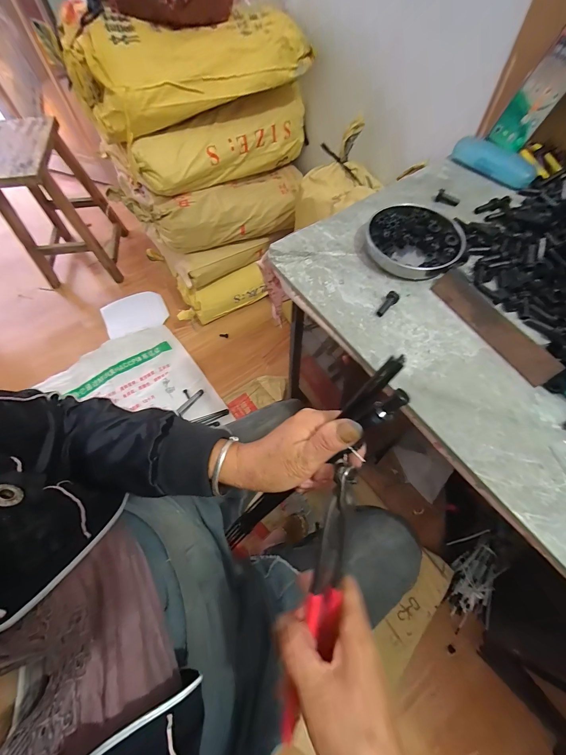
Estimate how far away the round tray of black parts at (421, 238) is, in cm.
44.7
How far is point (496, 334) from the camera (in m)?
0.382
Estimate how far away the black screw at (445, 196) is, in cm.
50.3
